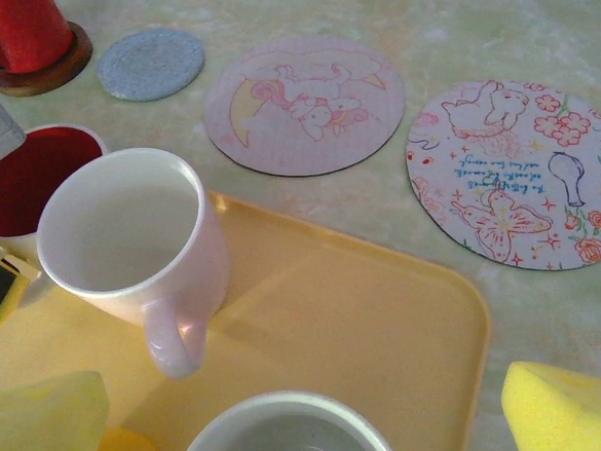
Suppose the red-lined cup @ x=25, y=177 gets bumped leftward in the photo. Does that move it toward the centre? no
If an object sitting exactly at the photo's centre swapped places with the red-lined cup @ x=25, y=177, which way would the red-lined cup @ x=25, y=177 move, right or left? right
To focus on the pale cup @ x=290, y=434 instead of the red-lined cup @ x=25, y=177, should a photographer set the lens nearer or farther? nearer
